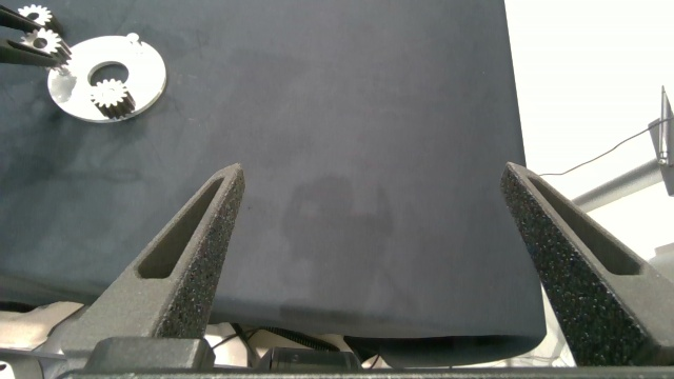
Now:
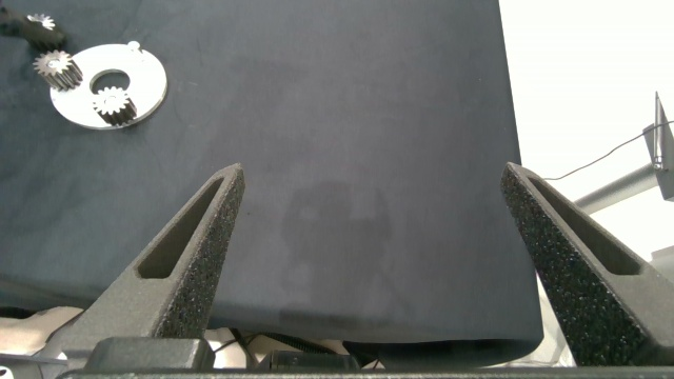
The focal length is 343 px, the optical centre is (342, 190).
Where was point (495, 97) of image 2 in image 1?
[499, 91]
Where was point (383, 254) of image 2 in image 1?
[385, 249]
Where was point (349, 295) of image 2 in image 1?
[350, 291]
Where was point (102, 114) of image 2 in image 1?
[100, 106]
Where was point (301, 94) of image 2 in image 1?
[302, 87]
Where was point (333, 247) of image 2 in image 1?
[334, 243]
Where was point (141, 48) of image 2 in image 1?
[140, 40]
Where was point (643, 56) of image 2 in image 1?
[650, 49]
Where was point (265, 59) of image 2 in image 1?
[266, 51]
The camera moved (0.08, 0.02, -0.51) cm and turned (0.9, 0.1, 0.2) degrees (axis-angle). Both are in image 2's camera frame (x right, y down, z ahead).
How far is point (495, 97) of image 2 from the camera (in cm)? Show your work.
Match in image 1: (499, 91)
Lens distortion: small
With the camera's turn undone = (499, 91) rotated by (-0.9, -0.1, -0.2) degrees = (497, 96)
Disparity in x = 497 - 495 = 2 px, too small to triangulate
Depth by eye ≈ 53.6 cm
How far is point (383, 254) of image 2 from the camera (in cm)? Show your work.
Match in image 1: (385, 249)
Lens distortion: small
With the camera's turn undone = (385, 249) rotated by (-0.9, -0.1, -0.2) degrees = (385, 254)
Disparity in x = 385 - 383 = 2 px, too small to triangulate
Depth by eye ≈ 41.3 cm
